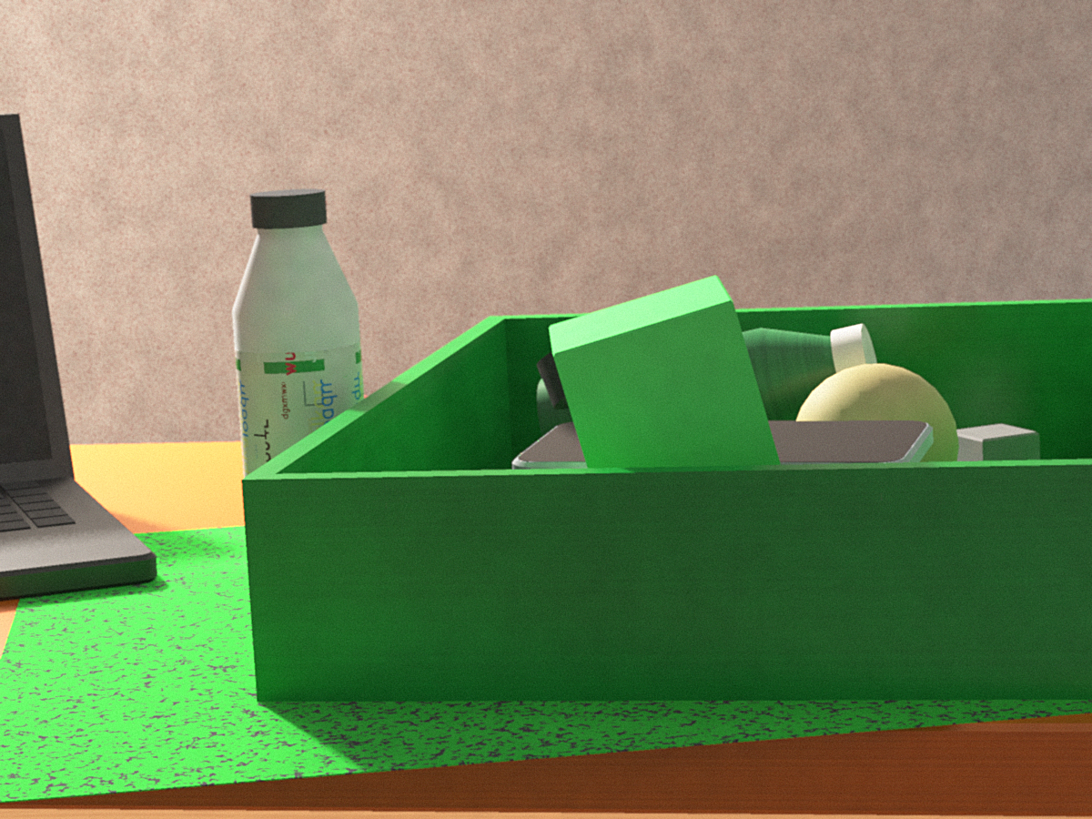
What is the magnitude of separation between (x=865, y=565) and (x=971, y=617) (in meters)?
0.037

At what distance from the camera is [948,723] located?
0.871 meters

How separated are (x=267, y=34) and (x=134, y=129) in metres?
0.298

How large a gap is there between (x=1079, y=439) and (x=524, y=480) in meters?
0.432

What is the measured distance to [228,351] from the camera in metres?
4.670

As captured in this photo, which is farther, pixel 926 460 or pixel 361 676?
pixel 926 460

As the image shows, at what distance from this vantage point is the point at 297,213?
111.9 cm

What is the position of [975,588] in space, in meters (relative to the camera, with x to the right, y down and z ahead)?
(0.135, 0.056, 0.890)

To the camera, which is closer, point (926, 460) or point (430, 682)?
point (430, 682)

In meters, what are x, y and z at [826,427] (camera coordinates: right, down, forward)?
(0.104, 0.007, 1.049)

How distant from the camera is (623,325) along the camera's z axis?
948 millimetres

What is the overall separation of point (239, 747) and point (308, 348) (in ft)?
0.867

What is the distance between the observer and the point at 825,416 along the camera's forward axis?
44.28 inches

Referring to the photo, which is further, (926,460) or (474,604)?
(926,460)

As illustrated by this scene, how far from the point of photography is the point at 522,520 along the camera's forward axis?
2.998ft

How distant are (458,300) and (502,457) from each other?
367.6 cm

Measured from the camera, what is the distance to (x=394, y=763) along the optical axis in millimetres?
859

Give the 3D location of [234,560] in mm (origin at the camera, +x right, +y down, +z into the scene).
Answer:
(-128, 62, 1169)

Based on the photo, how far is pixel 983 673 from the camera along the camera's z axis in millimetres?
894

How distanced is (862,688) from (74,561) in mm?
364

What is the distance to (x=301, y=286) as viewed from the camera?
1117 mm
